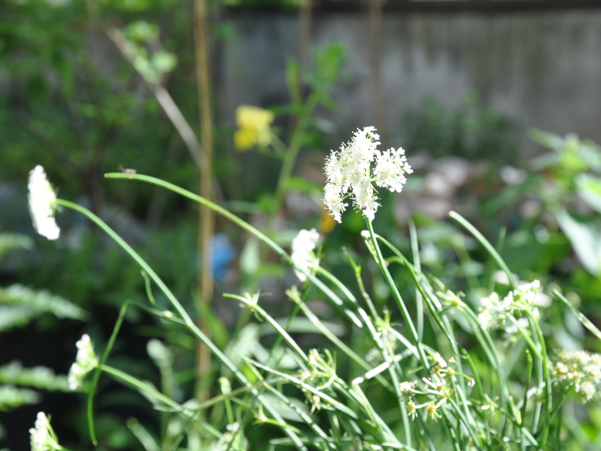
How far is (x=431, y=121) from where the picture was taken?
3199 mm

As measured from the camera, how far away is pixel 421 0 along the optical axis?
3.52m

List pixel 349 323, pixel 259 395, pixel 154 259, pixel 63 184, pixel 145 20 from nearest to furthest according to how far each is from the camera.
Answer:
pixel 259 395 → pixel 349 323 → pixel 154 259 → pixel 145 20 → pixel 63 184

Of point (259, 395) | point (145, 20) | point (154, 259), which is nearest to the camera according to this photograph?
point (259, 395)

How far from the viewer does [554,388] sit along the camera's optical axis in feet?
1.29

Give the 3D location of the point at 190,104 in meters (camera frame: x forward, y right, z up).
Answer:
(2.95, -0.61, 0.67)

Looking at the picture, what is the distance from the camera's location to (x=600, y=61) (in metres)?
3.52

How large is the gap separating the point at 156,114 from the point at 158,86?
1963mm

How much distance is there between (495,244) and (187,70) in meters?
2.07

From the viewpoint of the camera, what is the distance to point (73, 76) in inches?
67.9

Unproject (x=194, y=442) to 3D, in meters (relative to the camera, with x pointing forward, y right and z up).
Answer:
(0.95, -0.19, -0.38)

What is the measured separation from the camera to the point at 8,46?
1.40 meters

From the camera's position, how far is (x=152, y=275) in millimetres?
332

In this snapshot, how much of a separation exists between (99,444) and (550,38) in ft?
11.6

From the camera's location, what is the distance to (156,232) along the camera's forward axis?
2.21 meters

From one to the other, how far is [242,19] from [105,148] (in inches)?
84.6

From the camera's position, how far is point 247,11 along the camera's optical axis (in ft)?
12.0

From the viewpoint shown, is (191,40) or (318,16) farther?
(318,16)

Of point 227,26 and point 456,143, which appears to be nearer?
point 227,26

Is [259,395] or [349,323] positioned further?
[349,323]

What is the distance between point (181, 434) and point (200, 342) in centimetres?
80

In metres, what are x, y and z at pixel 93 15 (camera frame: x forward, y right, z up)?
(1.52, -0.59, 0.60)

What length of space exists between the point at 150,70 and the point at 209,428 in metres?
0.91
